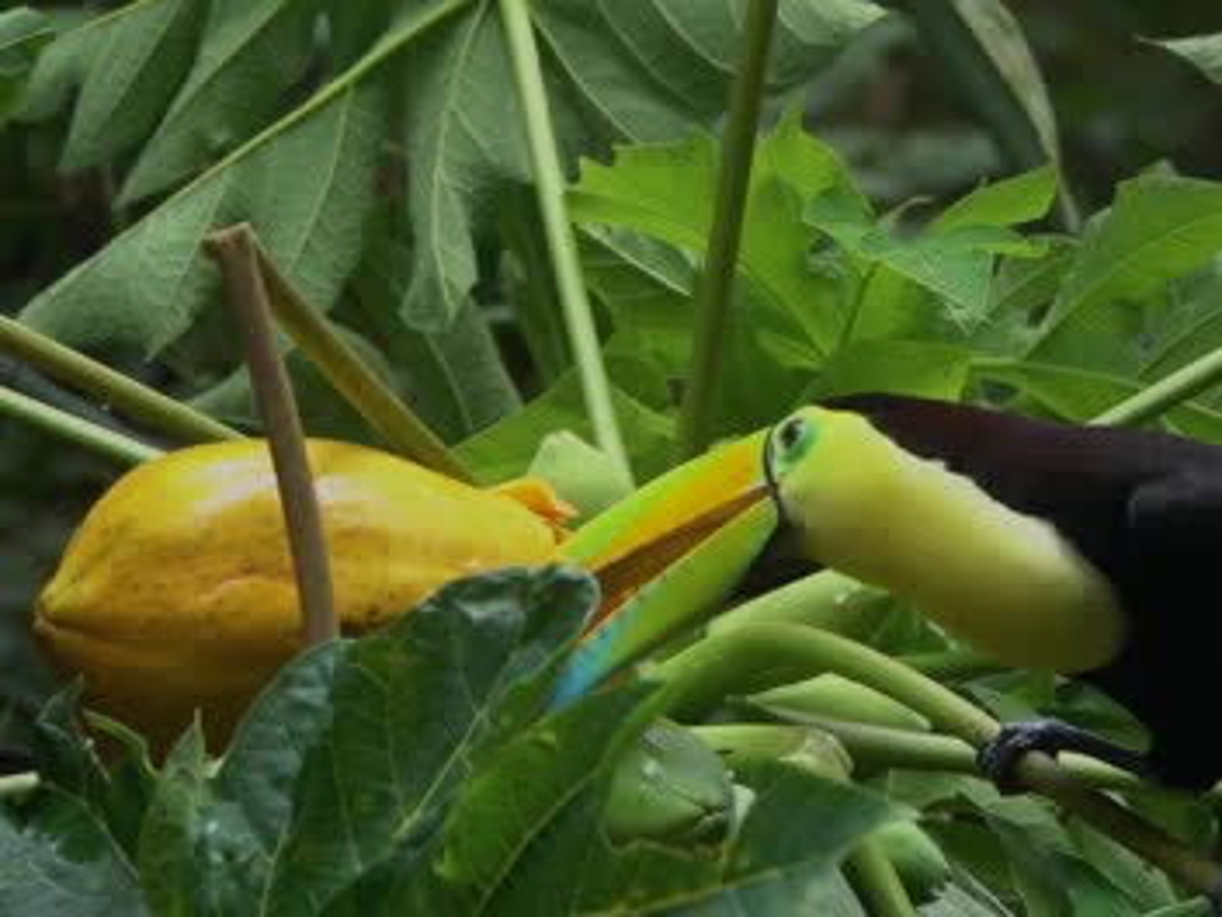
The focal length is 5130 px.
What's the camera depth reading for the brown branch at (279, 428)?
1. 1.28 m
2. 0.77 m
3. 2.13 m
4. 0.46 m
3. 2.13 m
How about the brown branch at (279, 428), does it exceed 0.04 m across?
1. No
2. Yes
1. No
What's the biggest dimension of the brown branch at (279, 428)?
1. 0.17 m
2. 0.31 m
1. 0.17 m
